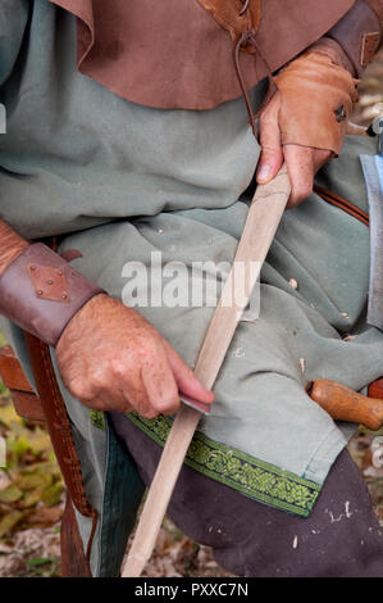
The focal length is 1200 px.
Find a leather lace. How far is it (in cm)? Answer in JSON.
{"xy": [242, 85], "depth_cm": 133.4}
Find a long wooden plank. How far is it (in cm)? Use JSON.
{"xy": [210, 362], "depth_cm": 120.2}
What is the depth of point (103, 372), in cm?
115.4
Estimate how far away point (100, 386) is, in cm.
115.9
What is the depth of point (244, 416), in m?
1.182
